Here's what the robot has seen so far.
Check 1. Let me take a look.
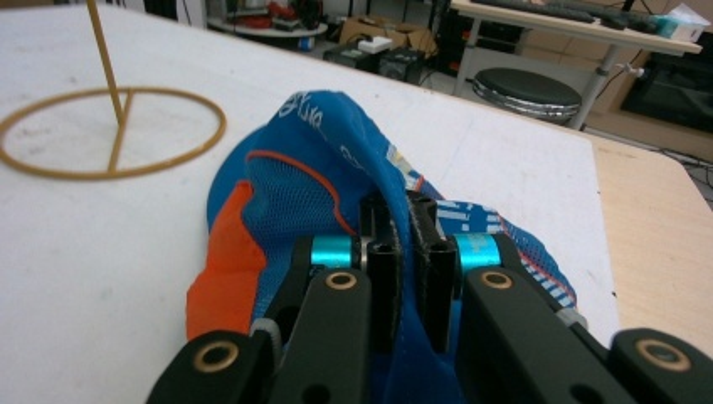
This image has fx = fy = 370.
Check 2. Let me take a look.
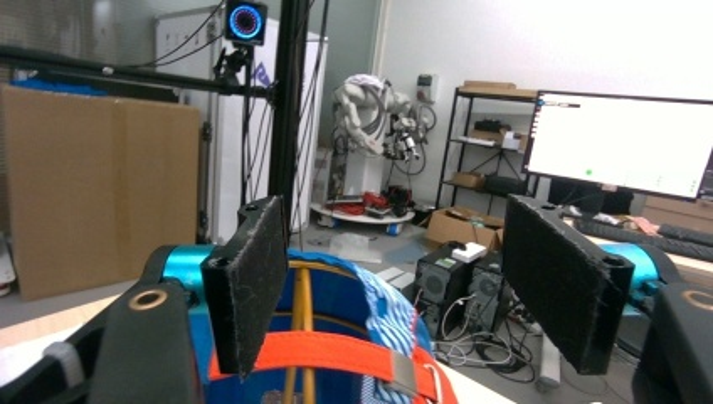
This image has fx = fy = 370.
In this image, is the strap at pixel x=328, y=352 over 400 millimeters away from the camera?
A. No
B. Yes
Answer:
A
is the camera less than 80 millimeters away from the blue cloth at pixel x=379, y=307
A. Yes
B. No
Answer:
B
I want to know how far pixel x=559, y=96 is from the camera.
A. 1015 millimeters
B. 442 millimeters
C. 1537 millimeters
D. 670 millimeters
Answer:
C
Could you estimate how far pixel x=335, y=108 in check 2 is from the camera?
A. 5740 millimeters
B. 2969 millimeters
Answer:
B
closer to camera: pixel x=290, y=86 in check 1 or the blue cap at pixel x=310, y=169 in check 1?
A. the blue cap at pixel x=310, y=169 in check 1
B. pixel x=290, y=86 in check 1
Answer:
A
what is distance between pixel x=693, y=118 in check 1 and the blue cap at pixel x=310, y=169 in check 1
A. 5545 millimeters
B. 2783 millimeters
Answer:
B
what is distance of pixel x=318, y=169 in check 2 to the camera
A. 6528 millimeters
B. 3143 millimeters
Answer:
B
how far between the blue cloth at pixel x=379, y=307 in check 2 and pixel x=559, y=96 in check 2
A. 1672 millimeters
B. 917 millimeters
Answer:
A
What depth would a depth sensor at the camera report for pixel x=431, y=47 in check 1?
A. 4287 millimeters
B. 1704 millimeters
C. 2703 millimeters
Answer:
C
